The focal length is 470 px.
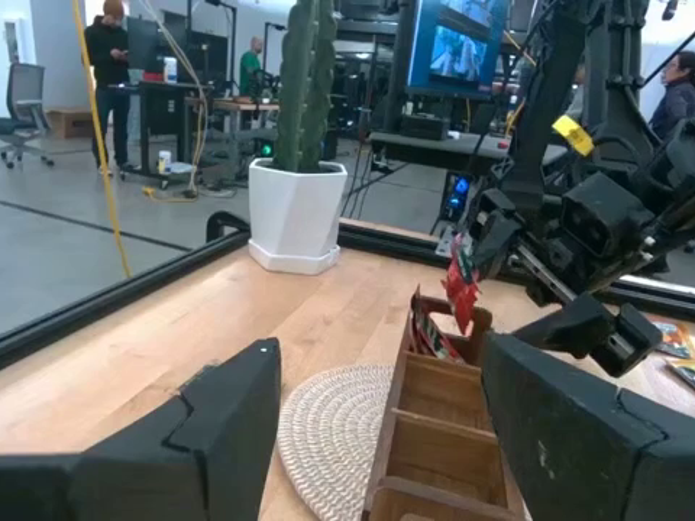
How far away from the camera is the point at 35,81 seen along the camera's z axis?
14.847ft

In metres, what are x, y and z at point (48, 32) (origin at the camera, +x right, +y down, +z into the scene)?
(-3.175, -2.419, 4.860)

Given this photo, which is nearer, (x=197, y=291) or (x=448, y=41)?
(x=197, y=291)

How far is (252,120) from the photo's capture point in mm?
4674

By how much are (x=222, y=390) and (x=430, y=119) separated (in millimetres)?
1242

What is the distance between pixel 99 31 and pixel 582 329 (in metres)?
4.241

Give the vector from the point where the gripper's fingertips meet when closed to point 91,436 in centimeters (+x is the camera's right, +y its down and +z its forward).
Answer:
(-18.2, 10.0, 20.2)

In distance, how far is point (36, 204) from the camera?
3.437 metres

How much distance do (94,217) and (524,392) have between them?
12.251 ft

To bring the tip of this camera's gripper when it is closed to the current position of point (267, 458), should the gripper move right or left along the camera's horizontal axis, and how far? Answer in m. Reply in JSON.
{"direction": "left", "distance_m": 0.023}

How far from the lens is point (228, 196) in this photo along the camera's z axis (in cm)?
437.5

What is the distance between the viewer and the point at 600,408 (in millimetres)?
68

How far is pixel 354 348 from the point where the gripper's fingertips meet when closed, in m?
0.367

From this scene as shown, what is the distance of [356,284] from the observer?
627mm

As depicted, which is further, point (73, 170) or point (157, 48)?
point (73, 170)

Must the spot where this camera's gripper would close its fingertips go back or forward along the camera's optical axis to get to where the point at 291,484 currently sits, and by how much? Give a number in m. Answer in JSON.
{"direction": "forward", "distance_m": 0.188}

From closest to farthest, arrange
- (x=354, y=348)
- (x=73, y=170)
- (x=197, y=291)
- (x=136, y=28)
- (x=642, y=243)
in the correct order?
(x=642, y=243)
(x=354, y=348)
(x=197, y=291)
(x=136, y=28)
(x=73, y=170)

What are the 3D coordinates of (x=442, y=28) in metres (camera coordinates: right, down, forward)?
(0.243, -0.598, 1.216)

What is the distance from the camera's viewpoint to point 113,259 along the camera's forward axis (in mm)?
2679

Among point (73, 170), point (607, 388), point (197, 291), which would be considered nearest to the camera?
point (607, 388)

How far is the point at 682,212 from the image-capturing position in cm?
36.3

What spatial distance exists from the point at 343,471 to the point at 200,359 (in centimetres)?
17.5

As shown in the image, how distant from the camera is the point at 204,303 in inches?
20.58

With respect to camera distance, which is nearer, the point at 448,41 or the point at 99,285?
the point at 448,41

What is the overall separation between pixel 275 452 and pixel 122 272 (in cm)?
249.5

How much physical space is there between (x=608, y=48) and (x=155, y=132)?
4.763 m

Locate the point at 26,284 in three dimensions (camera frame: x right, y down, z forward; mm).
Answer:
(-1581, 119, 2246)
